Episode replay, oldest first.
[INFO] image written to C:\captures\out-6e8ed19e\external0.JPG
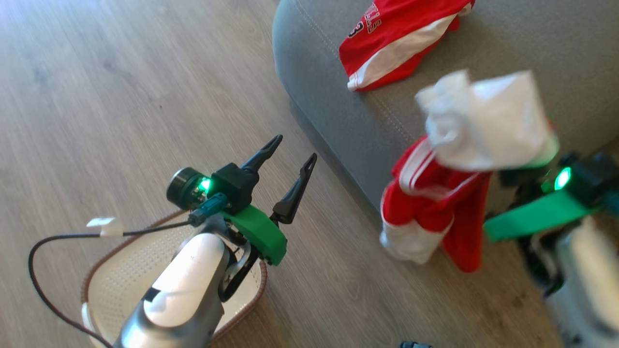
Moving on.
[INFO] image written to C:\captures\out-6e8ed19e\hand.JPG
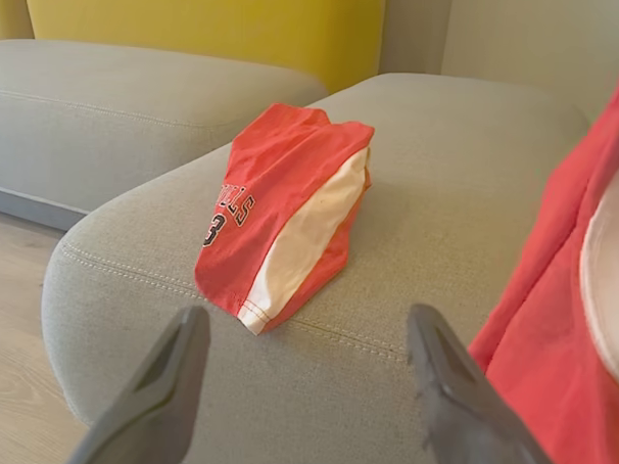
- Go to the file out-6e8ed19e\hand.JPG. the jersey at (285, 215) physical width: 11.9 centimetres
